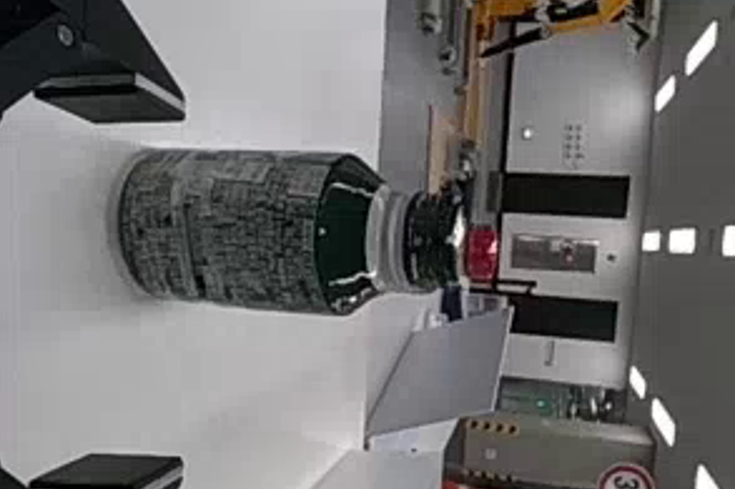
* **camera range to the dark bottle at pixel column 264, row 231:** 20 cm
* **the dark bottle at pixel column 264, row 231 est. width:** 6 cm
